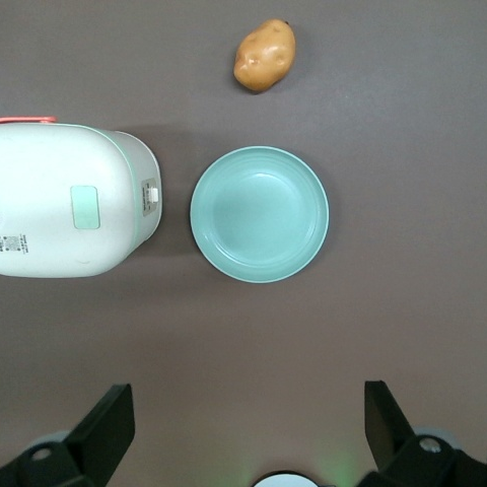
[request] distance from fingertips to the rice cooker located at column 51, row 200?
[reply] about 13.1in
